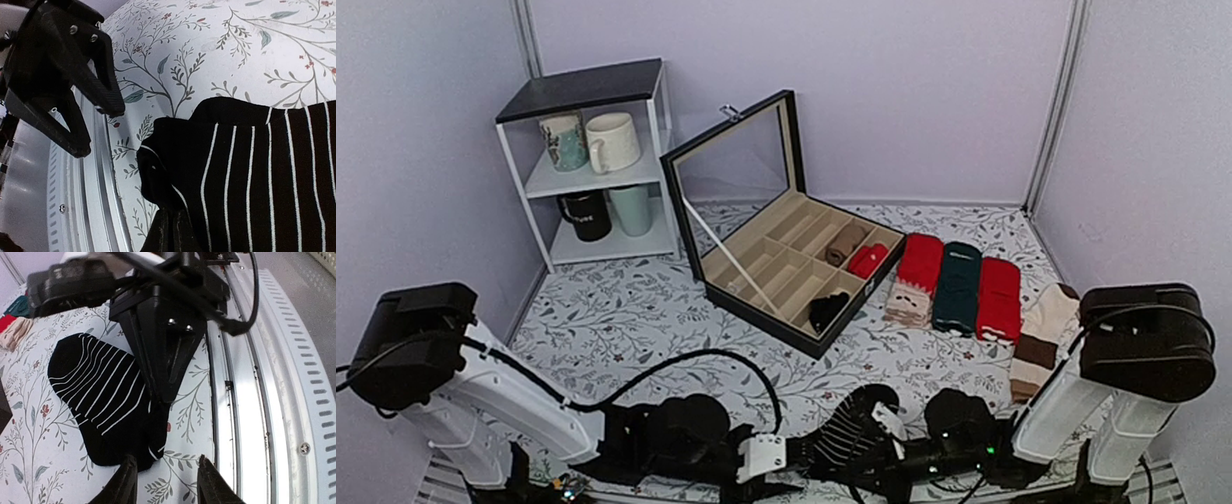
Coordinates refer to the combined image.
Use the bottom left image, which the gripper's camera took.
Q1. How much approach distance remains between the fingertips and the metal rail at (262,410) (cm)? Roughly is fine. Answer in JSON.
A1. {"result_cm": 5}

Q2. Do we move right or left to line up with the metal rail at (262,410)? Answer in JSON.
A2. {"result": "right"}

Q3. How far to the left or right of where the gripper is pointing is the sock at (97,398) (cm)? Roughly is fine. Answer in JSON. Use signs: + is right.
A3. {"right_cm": -7}

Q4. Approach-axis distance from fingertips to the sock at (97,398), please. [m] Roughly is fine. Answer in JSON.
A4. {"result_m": 0.08}

